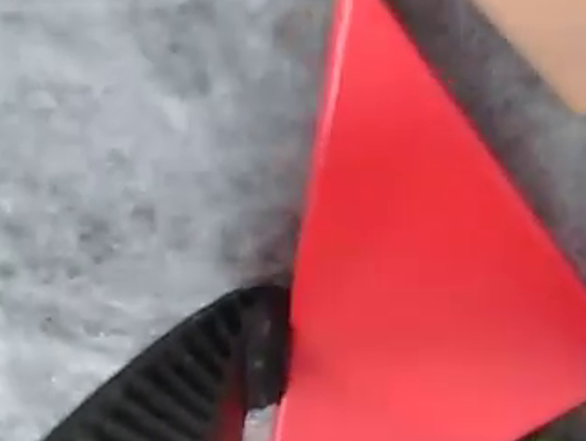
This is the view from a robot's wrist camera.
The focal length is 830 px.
please estimate depth for the red triangle at pixel (x=406, y=228)
[A] 5.4 cm
[B] 2.8 cm
[C] 10.4 cm
C
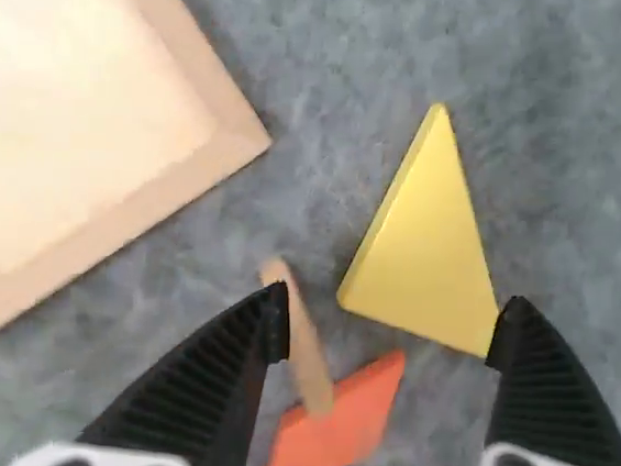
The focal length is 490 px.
please estimate depth for the yellow triangle at pixel (x=420, y=250)
[A] 15.7 cm
[B] 53.7 cm
[C] 29.0 cm
[D] 8.5 cm
A
